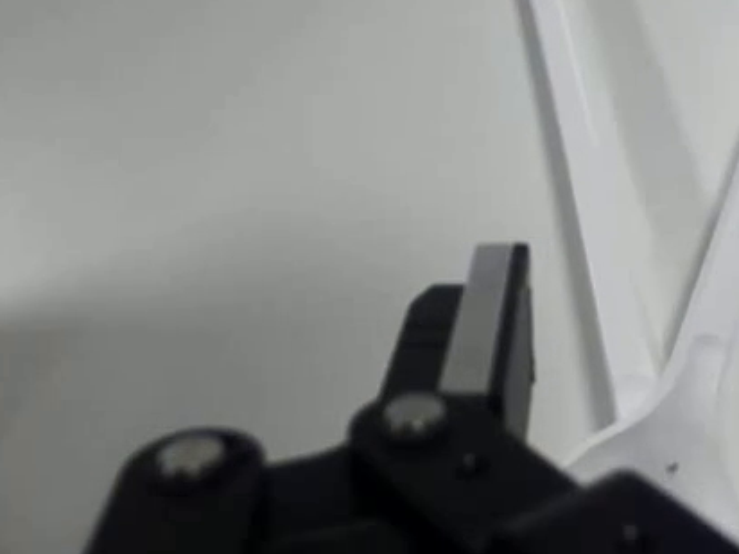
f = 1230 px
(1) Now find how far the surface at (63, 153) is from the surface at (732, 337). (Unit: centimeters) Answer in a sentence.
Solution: The straight-line distance between the surface at (732, 337) and the surface at (63, 153) is 14.4 cm.
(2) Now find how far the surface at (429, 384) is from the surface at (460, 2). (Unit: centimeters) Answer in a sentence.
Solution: The straight-line distance between the surface at (460, 2) and the surface at (429, 384) is 12.3 cm.
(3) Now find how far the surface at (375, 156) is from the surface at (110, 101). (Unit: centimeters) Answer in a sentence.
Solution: The straight-line distance between the surface at (110, 101) and the surface at (375, 156) is 6.1 cm.
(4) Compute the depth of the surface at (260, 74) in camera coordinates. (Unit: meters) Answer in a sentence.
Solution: Along the camera's viewing axis, the surface at (260, 74) is 0.250 m out.
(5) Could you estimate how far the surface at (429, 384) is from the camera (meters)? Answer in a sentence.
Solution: Relative to the camera, the surface at (429, 384) sits at a depth of 0.126 m.
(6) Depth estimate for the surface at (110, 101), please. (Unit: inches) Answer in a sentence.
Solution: The z-distance from the camera to the surface at (110, 101) is 10.4 in.
